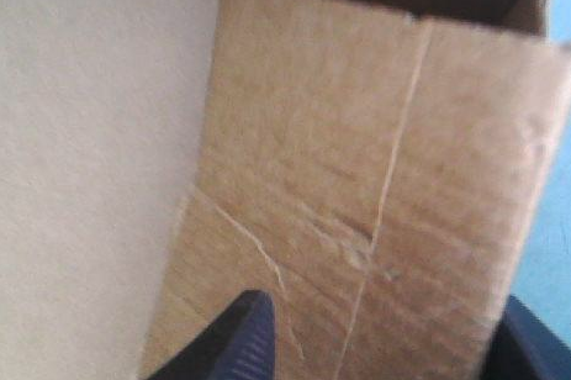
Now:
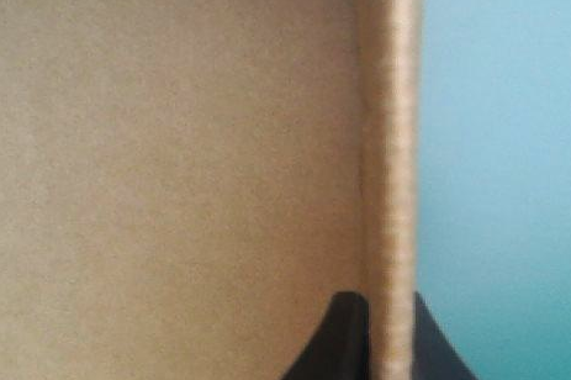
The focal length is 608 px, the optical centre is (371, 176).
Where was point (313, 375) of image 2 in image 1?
on the gripper
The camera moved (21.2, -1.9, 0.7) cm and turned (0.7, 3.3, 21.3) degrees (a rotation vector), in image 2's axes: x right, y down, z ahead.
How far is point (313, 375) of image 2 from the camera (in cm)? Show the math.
In image 1: it moves with the camera, so can't triangulate
Depth ~ 8.6 cm
